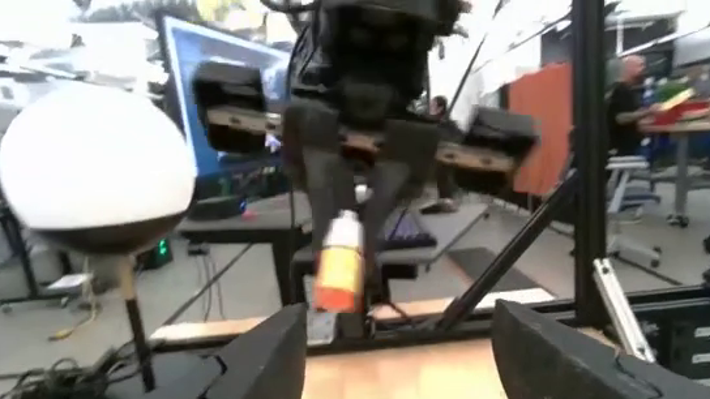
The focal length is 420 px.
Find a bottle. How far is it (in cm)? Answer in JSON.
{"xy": [337, 287], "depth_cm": 16.3}
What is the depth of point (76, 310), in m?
3.500
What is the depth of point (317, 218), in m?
0.193
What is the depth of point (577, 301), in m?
0.631
